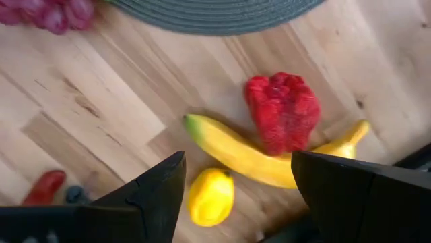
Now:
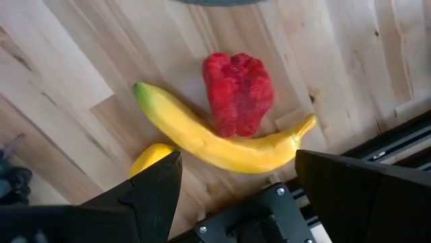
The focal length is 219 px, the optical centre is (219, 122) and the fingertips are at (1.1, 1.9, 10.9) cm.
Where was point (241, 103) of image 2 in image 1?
[287, 121]
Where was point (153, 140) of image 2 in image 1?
[206, 165]
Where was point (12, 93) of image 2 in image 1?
[85, 138]
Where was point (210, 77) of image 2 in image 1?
[254, 100]
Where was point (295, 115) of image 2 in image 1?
[344, 123]
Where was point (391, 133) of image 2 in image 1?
out of view
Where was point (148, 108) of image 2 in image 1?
[198, 137]
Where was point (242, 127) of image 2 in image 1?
[290, 144]
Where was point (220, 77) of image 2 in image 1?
[264, 99]
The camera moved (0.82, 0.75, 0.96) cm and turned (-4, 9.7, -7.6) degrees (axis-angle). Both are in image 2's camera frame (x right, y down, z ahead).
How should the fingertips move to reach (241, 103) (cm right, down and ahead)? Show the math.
Match in image 1: (287, 121)
Lens distortion: small
With the camera's turn undone = (287, 121) rotated by (4, -9.7, 7.6) degrees = (249, 112)
Shift in y = 112 - 103 = 9 px, too small to triangulate
Estimated depth ≈ 18.1 cm
Right of the camera = (x - centre x) * depth / focal length = (241 - 219) * 18.1 / 219 = 1.8 cm
Down from the camera = (y - centre y) * depth / focal length = (103 - 122) * 18.1 / 219 = -1.6 cm
Offset = (right, down, depth) - fingertips = (1.8, -1.6, 18.1) - (1.1, 1.9, 10.9) = (0.7, -3.5, 7.2) cm
Between the fingers? no
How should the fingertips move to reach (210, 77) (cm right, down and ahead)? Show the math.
Match in image 1: (254, 100)
Lens distortion: small
With the camera's turn undone = (254, 100) rotated by (4, -9.7, 7.6) degrees = (220, 87)
Shift in x = 220 - 210 = 10 px
Pixels from centre = 220 - 219 = 1 px
Depth = (focal length * move right - pixels from centre * move ahead) / shift = (219 * 0.82 - 1 * 0.96) / 10 = (179.58 - 0.96) / 10 = 178.62 / 10 = 17.9 cm
Right of the camera = (x - centre x) * depth / focal length = (210 - 219) * 17.9 / 219 = -0.7 cm
Down from the camera = (y - centre y) * depth / focal length = (77 - 122) * 17.9 / 219 = -3.7 cm
Offset = (right, down, depth) - fingertips = (-0.7, -3.7, 17.9) - (1.1, 1.9, 10.9) = (-1.8, -5.6, 7.0) cm
Between the fingers? no
